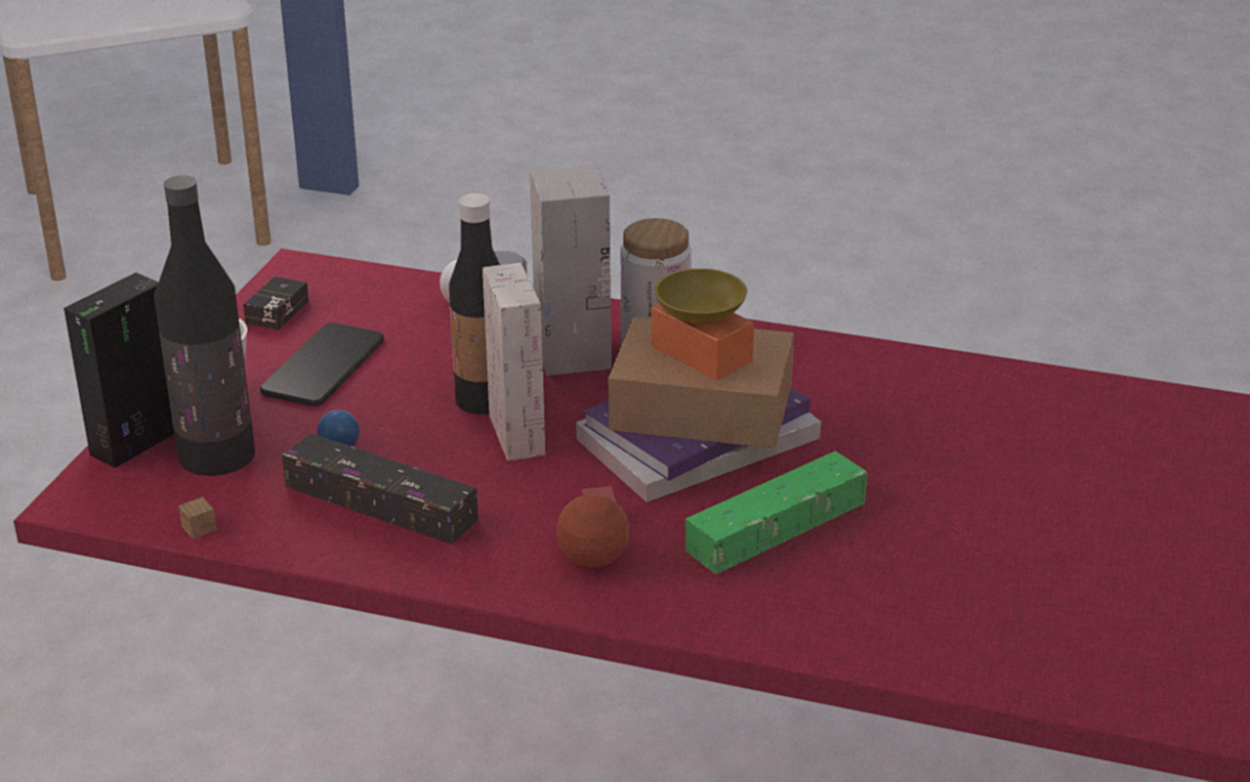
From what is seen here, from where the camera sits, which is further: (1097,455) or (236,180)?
(236,180)

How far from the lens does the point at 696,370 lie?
1923 mm

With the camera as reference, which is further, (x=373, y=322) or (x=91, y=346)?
(x=373, y=322)

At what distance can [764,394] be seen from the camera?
1.887m

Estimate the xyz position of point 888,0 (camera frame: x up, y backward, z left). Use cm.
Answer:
(94.6, -480.2, -63.8)

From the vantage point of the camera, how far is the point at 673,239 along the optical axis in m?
2.062

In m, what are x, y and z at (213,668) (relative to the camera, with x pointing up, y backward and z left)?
(-0.376, -2.691, 0.559)

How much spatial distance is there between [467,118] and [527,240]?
22.90 inches

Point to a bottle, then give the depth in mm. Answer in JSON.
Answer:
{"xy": [201, 345], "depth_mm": 1871}

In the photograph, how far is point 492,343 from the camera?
1953 mm

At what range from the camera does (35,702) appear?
2.633 meters

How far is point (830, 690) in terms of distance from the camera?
1.690 metres

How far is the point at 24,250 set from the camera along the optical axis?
3.721m

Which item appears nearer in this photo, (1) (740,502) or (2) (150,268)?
(1) (740,502)

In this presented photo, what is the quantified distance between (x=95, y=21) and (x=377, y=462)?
1855 millimetres

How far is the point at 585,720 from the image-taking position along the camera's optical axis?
259.7 centimetres

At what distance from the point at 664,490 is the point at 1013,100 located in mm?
2615

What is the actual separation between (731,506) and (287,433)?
1.578ft
